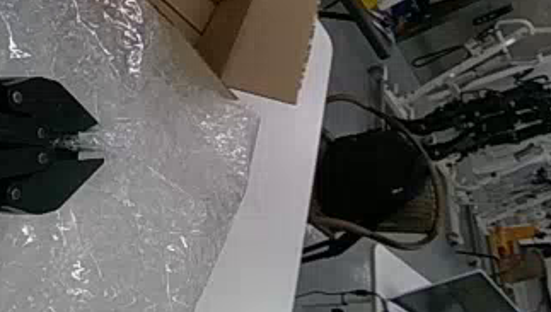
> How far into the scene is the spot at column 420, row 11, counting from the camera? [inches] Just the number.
179.9
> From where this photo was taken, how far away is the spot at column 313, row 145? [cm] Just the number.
65.7
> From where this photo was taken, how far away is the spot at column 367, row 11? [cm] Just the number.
135.1
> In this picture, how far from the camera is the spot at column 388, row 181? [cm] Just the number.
128.7
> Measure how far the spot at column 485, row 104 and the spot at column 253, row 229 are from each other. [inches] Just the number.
106.9
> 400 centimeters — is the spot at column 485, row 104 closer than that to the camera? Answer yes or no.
Yes.
